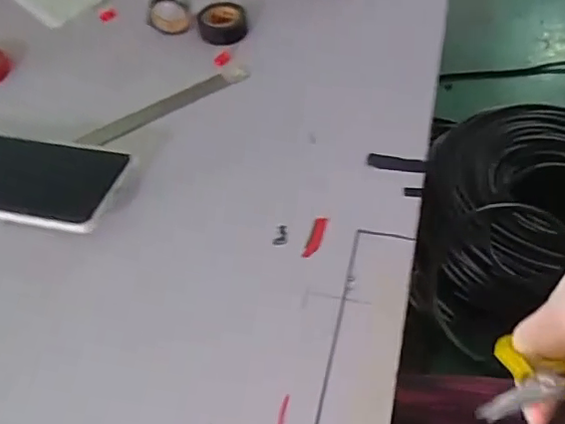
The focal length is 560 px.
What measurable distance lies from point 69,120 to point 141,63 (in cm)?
9.2

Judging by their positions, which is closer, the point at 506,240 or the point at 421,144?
the point at 506,240

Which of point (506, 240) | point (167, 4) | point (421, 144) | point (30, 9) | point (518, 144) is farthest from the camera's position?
point (421, 144)

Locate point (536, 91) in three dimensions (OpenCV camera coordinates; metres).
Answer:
(0.783, -0.373, 1.622)

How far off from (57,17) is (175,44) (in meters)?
0.152

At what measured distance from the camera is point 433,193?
1.039 m

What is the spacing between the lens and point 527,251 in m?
0.958

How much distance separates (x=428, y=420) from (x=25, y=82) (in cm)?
48.2

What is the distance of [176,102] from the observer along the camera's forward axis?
531 millimetres

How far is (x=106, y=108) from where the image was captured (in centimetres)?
56.2

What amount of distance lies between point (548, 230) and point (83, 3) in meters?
0.822

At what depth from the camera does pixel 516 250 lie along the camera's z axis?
957mm

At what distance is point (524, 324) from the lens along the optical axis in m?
0.290

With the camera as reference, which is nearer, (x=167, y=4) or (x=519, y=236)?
(x=167, y=4)

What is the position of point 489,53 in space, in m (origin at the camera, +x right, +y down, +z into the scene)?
(0.656, -0.503, 1.684)

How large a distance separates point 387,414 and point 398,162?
199mm

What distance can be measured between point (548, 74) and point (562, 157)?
669 millimetres

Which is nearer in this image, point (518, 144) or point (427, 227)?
point (427, 227)

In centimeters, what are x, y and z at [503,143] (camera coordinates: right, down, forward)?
(48.0, -14.8, 115.4)

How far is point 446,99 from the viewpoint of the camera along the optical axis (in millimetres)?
1606

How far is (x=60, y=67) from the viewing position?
23.33 inches

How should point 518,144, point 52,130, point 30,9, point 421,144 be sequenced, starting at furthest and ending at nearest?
point 421,144
point 518,144
point 30,9
point 52,130

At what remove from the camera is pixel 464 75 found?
1.607 m
